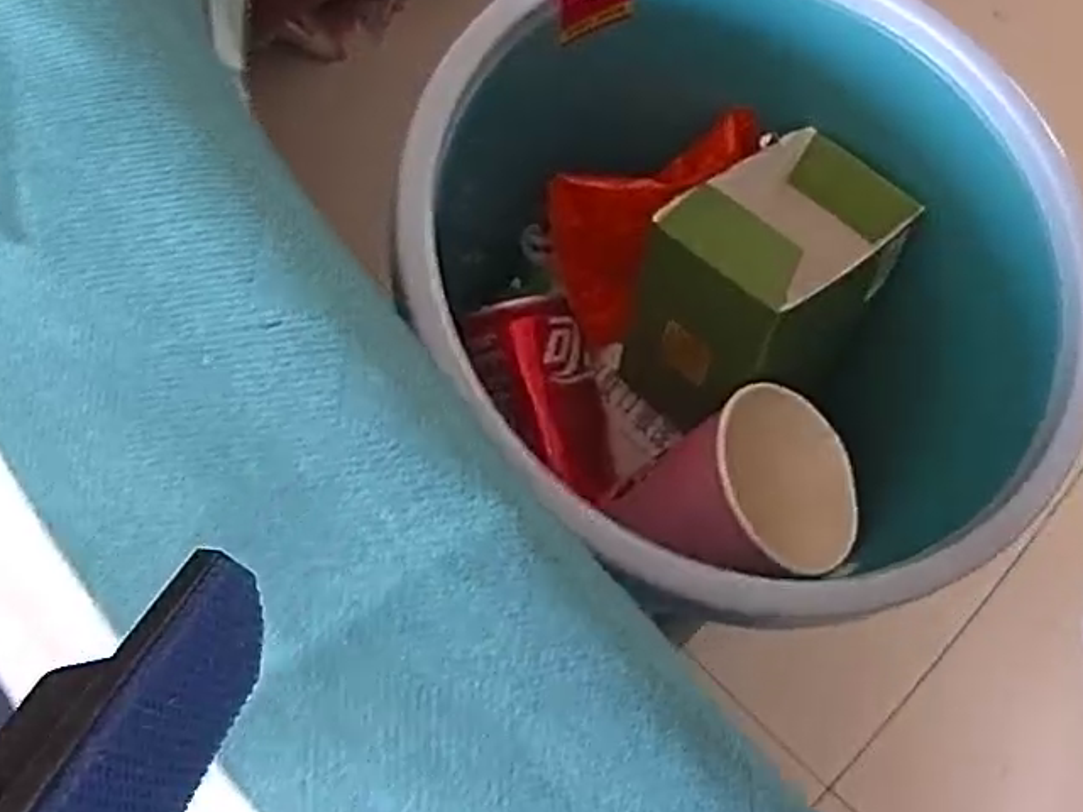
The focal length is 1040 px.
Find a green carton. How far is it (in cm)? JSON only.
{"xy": [760, 271], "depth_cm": 36.3}
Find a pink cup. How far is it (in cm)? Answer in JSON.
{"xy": [750, 493], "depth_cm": 36.6}
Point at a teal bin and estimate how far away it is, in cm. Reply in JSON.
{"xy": [967, 384], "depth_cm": 39.7}
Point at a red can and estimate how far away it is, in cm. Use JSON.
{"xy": [525, 347], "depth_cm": 42.4}
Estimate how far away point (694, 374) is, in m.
0.402
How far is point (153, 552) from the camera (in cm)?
18.6
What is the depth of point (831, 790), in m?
0.652
